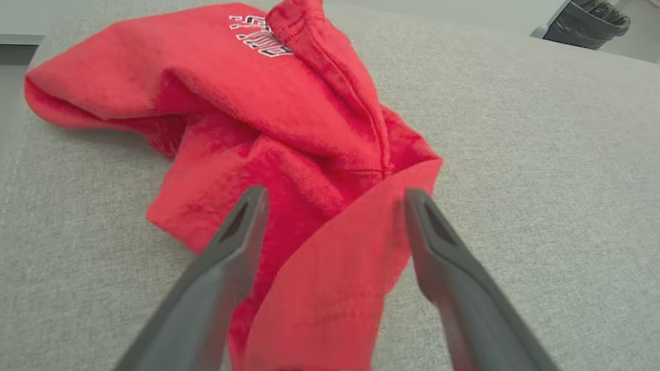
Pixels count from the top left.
Which is the more faraway one, pixel column 650, row 44 or the garment at column 266, row 112?
A. pixel column 650, row 44
B. the garment at column 266, row 112

A

Report the point-to-point distance between pixel column 650, row 44 and the garment at column 266, row 112.
A. 184 cm
B. 112 cm
C. 301 cm
D. 69 cm

C

Estimate depth: pixel column 572, row 248.
A. 39 cm
B. 23 cm

B

Depth-wise, which is further back, pixel column 70, row 249 or pixel column 379, row 23?
A. pixel column 379, row 23
B. pixel column 70, row 249

A

Identify whichever of pixel column 370, row 252 and pixel column 518, row 92 lies farther from the camera.
A. pixel column 518, row 92
B. pixel column 370, row 252

A

Looking at this photo, what's the depth of pixel column 116, row 329?
A. 7 cm
B. 14 cm

B

What's the as-the-crow-flies distance from pixel column 379, row 23 to pixel column 70, row 249?
A. 68 cm
B. 32 cm
C. 15 cm

B

